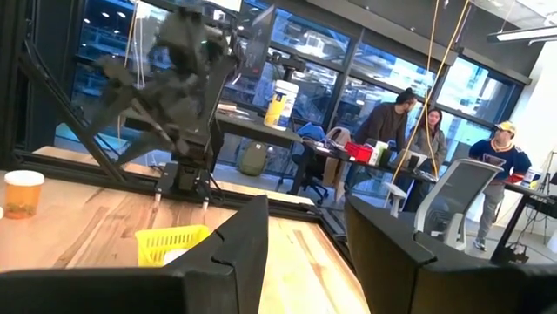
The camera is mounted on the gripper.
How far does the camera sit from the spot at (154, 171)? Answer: It's roughly 75.9 centimetres from the lens.
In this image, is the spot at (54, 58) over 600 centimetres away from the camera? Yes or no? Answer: no
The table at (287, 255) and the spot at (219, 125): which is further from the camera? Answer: The spot at (219, 125), it's more distant.
